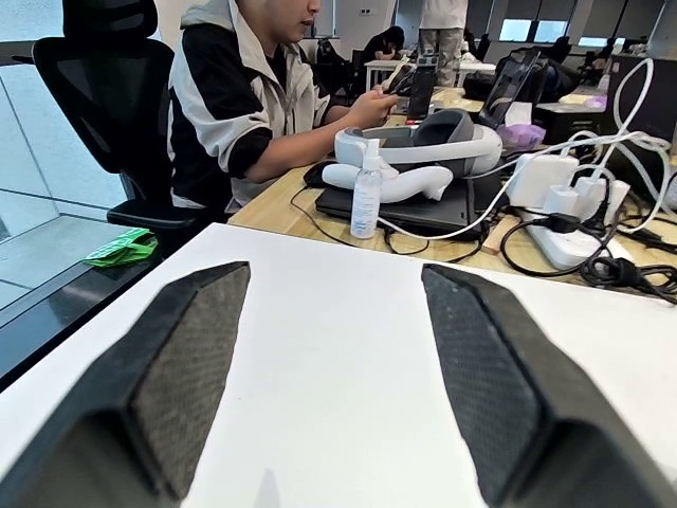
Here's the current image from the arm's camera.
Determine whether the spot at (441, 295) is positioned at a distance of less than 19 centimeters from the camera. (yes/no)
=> yes
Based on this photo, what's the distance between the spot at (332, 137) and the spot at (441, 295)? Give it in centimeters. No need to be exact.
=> 75
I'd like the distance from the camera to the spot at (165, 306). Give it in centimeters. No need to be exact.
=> 7
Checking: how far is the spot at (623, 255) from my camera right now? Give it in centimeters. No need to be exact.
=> 42
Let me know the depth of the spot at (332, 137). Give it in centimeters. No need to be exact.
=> 77
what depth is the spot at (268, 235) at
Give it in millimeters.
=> 488
